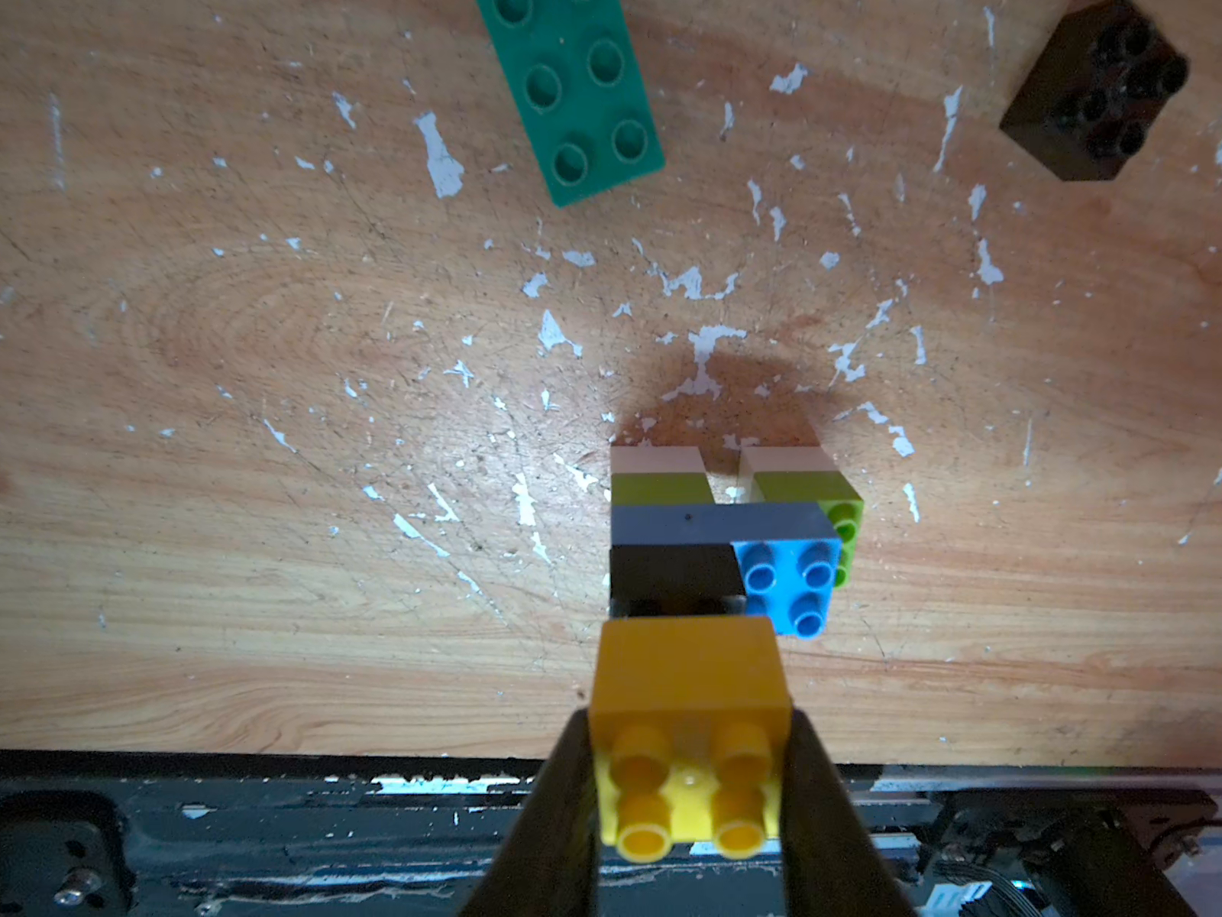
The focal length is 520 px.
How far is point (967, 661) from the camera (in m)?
0.254
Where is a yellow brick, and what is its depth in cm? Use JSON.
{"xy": [688, 682], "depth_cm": 8.2}
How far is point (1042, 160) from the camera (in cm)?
16.5
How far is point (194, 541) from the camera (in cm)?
17.7
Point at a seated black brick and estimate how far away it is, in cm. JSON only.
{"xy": [671, 572], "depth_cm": 11.6}
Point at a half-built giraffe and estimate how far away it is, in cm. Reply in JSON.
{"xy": [735, 516], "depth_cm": 14.3}
